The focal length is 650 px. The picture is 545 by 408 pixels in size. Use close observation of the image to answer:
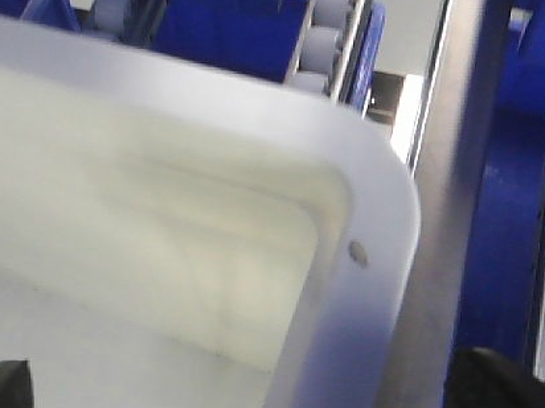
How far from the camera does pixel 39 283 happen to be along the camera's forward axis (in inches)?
13.44

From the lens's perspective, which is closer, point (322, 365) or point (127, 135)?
point (322, 365)

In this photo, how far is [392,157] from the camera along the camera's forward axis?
0.472 feet

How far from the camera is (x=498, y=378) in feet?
0.340

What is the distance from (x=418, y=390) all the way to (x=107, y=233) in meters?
0.173

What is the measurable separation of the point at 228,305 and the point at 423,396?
0.387 ft

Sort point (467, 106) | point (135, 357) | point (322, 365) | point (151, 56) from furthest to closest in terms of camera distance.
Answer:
point (467, 106) → point (135, 357) → point (151, 56) → point (322, 365)

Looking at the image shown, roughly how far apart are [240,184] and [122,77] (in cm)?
3.8

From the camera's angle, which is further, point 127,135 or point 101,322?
point 101,322

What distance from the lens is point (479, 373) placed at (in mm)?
106

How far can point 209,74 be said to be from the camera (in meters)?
0.155

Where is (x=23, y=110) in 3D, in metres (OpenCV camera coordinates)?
(-0.063, -0.024, 0.164)

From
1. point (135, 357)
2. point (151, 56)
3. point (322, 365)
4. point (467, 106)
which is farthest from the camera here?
point (467, 106)

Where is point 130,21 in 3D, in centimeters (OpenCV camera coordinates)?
(-9.4, -12.0, 43.2)

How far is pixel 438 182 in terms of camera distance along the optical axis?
36.1cm

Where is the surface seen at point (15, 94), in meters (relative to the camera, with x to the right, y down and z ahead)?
(-0.063, -0.027, 0.158)

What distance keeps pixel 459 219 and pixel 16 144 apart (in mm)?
240

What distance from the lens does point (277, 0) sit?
0.425m

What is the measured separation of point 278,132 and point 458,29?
0.304 m

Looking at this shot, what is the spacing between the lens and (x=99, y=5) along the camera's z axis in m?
0.439

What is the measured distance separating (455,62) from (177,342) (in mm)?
234

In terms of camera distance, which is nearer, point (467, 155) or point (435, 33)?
point (467, 155)

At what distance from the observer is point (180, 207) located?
18.4 cm
